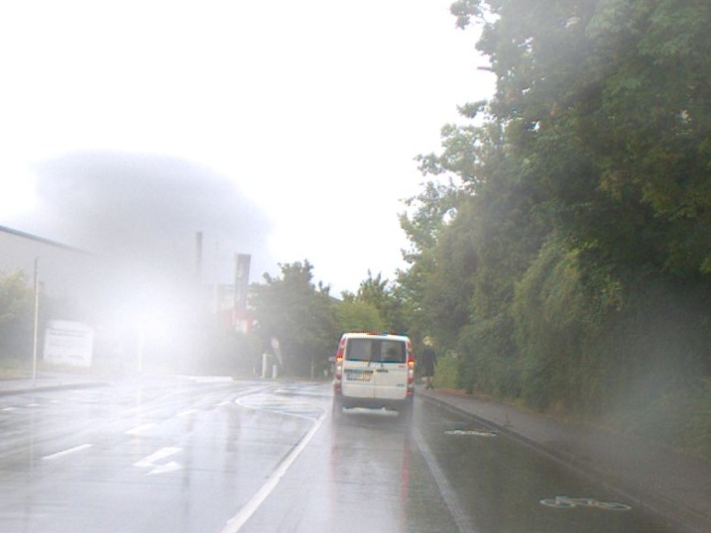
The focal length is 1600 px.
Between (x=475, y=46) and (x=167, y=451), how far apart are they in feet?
28.2

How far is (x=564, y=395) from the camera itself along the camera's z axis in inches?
1496

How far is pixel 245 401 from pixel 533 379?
7.33m

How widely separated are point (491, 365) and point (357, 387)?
13.4m

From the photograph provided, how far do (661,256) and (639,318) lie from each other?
179 inches

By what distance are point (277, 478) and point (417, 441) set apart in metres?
16.6

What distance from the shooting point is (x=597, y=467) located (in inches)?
863

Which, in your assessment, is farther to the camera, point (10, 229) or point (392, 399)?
point (10, 229)

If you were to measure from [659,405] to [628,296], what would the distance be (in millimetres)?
2059

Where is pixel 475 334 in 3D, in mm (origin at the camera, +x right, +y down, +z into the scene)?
(3682, 1989, 49309)

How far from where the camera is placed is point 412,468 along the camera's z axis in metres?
35.4

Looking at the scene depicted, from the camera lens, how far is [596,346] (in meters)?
33.7

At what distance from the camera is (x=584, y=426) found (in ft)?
106

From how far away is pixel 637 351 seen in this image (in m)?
30.9

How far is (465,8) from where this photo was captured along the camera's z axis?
2640cm

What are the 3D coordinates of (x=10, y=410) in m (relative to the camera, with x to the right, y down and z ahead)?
(-6.84, 2.73, 31.59)

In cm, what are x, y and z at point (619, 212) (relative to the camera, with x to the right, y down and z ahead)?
(437, -84, 2666)

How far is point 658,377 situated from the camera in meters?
30.5

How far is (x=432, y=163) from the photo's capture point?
75254mm

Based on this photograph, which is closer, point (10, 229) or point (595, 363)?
point (595, 363)
